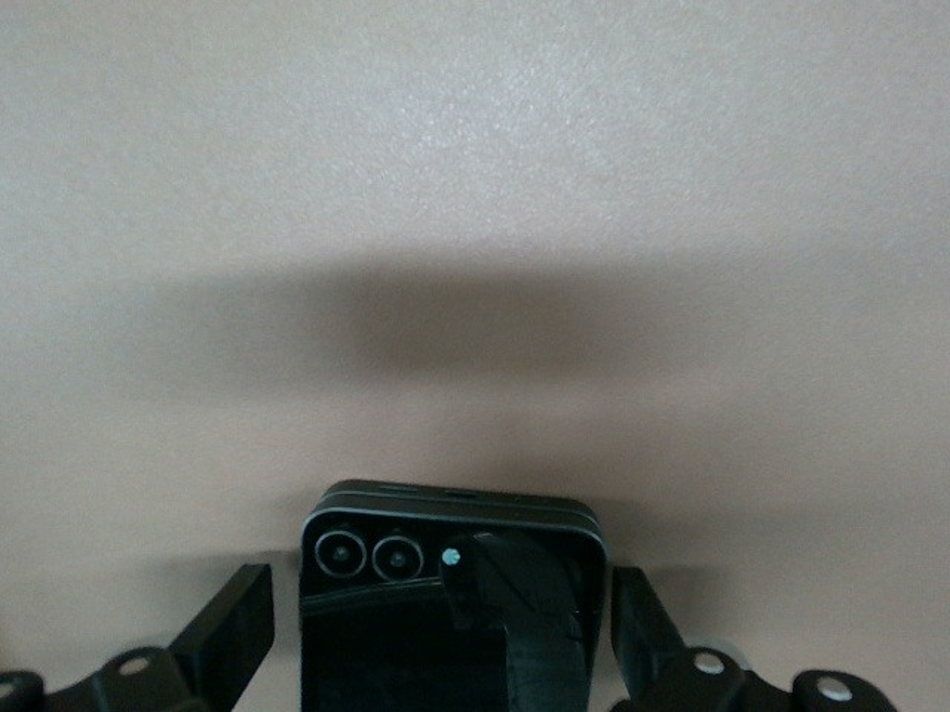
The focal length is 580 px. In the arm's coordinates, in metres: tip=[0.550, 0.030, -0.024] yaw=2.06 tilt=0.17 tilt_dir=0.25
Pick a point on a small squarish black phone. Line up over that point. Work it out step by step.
Small squarish black phone: pixel (380, 645)
Going straight down, the gripper lands at: (443, 579)
Gap right in the picture ≈ -0.012 m
Gap up in the picture ≈ 0.003 m
Picture right, in the arm's axes = (cos(yaw), sin(yaw)) = (cos(2.06), sin(2.06)) = (-0.470, 0.883)
Picture up, in the arm's axes = (-sin(yaw), cos(yaw)) = (-0.883, -0.470)
Move = gap right · picture right + gap up · picture up = -0.012 · (-0.470, 0.883) + 0.003 · (-0.883, -0.470) = (0.003, -0.012) m
Target = tip + move = (0.550, 0.030) + (0.003, -0.012) = (0.553, 0.018) m
Length of the move = √(0.003² + (-0.012)²) = 0.012 m
Already lined up (within 0.02 m)? 0.012 < 0.02, so yes
